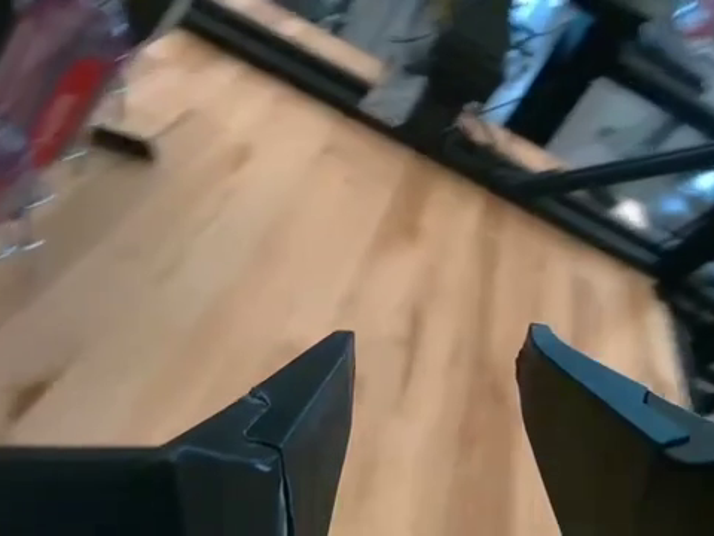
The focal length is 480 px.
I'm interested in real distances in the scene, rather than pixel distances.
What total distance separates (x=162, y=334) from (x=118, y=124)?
0.222m

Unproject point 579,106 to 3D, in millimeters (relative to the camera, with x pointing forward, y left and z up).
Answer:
(994, -475, 345)

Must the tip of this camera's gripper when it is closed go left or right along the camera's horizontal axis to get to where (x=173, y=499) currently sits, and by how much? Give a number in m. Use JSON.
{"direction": "left", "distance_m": 0.033}

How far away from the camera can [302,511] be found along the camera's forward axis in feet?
0.225

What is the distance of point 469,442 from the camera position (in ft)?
1.154

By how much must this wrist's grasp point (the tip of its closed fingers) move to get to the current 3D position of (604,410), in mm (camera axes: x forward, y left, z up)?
(-40, -18, -1)

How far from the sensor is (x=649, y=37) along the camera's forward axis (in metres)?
0.909

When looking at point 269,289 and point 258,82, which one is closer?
point 269,289

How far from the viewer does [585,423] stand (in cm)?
7.3

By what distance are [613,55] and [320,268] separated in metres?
0.831

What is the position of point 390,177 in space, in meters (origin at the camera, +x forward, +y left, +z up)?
(0.535, -0.038, 0.100)

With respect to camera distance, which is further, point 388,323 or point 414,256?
point 414,256

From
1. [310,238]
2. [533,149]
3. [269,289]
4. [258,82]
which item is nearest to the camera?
[269,289]

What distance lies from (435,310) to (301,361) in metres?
0.349

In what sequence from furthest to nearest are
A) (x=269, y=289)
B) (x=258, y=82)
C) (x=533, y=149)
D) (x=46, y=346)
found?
(x=533, y=149)
(x=258, y=82)
(x=269, y=289)
(x=46, y=346)

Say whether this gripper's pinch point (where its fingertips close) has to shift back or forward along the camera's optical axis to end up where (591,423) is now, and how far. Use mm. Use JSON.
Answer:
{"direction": "back", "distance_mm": 37}

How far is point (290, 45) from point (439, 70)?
0.208 metres

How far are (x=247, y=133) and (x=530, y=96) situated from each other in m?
0.789

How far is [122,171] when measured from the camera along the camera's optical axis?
40.9cm

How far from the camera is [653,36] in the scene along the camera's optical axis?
0.920 meters

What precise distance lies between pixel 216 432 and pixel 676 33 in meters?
1.338

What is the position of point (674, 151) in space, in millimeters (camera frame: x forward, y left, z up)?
(494, -344, 127)

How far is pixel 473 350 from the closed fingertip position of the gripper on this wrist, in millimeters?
320

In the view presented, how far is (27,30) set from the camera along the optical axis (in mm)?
150

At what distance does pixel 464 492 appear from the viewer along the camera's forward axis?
0.325 m

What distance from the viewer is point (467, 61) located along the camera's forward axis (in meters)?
0.504

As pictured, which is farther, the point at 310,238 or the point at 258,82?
the point at 258,82
